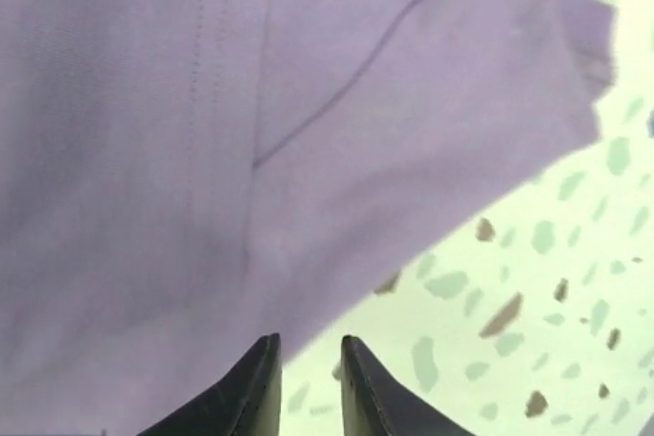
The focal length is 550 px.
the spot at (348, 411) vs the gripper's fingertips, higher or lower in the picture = Lower.
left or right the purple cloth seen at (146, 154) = Left.
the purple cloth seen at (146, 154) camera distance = 6.4 in.
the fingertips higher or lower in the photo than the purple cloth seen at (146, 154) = Lower.
